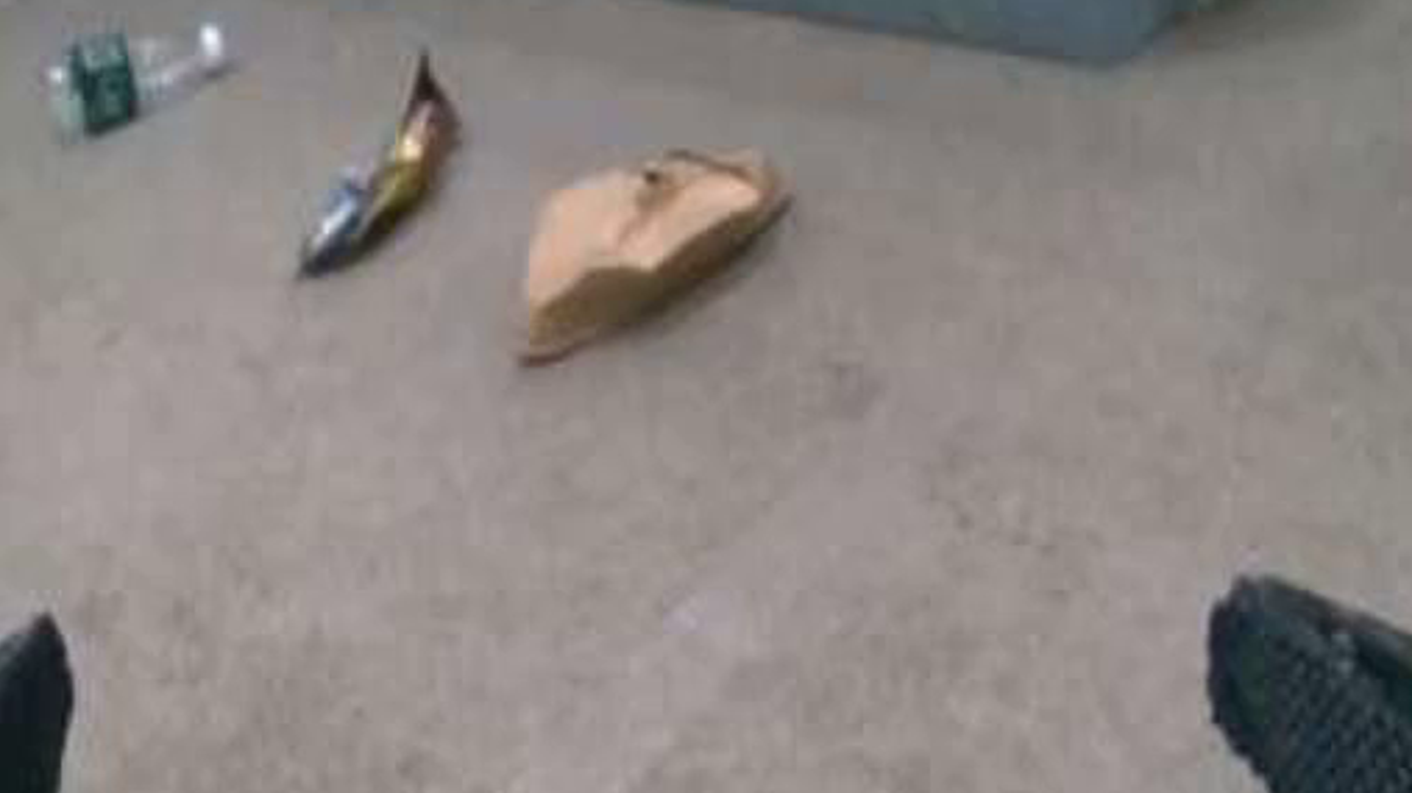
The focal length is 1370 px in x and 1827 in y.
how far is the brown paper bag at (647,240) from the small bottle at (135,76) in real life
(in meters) approximately 0.647 m
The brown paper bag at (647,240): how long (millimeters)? approximately 172 mm
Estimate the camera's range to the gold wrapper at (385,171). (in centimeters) approximately 93.9 cm
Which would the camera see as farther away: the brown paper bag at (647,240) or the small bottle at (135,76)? the small bottle
